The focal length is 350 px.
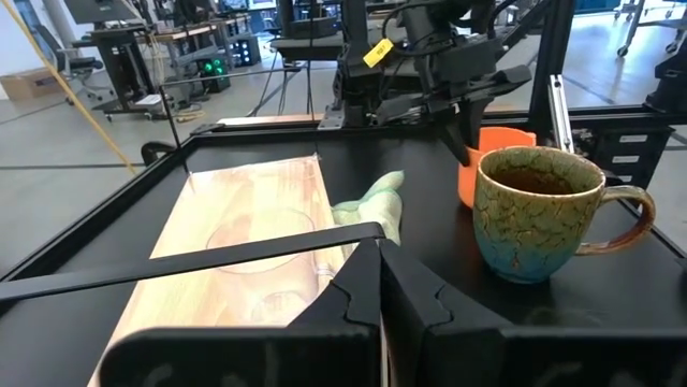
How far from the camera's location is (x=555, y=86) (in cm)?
65.7

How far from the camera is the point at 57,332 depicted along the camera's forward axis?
352 mm

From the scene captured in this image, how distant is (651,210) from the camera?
0.952ft

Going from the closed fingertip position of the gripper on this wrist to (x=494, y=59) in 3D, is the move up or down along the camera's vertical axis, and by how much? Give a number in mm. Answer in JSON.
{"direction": "up", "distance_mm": 162}

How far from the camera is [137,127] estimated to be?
4086 mm

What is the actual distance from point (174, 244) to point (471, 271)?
0.331 m

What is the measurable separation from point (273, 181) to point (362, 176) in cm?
15.8

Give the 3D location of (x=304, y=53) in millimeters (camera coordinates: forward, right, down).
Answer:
(1138, -138, -471)

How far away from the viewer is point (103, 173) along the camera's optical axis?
2.954m

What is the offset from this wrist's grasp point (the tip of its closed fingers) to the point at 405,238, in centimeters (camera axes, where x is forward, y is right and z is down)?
(32.4, 6.3, 3.2)

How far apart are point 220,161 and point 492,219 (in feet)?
1.790

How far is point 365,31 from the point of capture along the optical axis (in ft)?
2.105

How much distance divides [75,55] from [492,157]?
6.375 m

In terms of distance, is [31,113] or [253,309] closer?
[253,309]

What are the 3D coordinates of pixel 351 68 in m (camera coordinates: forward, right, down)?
(0.662, 0.010, -0.245)

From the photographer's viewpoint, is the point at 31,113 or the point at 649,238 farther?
the point at 31,113

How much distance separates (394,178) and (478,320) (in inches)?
17.67

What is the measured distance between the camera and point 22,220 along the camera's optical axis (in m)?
2.356

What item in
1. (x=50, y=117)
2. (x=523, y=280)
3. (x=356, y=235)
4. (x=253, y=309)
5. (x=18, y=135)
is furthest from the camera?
(x=50, y=117)

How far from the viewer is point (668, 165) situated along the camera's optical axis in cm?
251.7

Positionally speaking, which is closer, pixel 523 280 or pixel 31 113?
pixel 523 280

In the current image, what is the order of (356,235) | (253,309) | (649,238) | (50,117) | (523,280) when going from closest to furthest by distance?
1. (356,235)
2. (253,309)
3. (523,280)
4. (649,238)
5. (50,117)

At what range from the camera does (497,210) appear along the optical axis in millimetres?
306

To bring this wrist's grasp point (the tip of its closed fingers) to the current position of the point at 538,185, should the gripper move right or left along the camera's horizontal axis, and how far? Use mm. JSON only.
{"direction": "right", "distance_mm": 187}

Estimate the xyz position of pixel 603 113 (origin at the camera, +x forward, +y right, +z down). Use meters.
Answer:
(0.713, 0.533, -0.173)

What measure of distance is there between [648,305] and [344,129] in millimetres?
563

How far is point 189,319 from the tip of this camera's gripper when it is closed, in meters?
0.253
